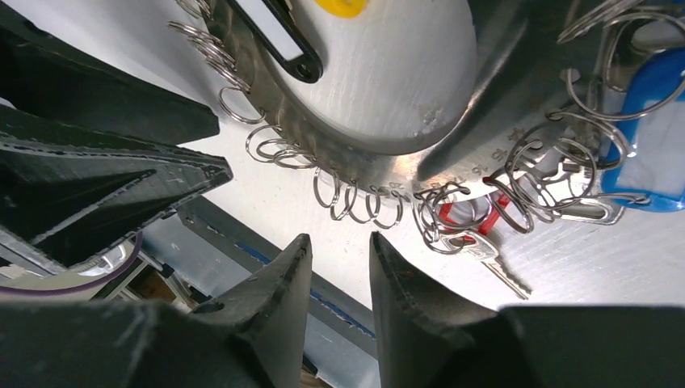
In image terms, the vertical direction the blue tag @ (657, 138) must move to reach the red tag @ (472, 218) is down.
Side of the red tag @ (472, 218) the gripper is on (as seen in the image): left
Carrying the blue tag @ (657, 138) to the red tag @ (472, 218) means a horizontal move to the left in the frame.
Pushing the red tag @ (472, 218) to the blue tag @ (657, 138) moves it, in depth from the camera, closer
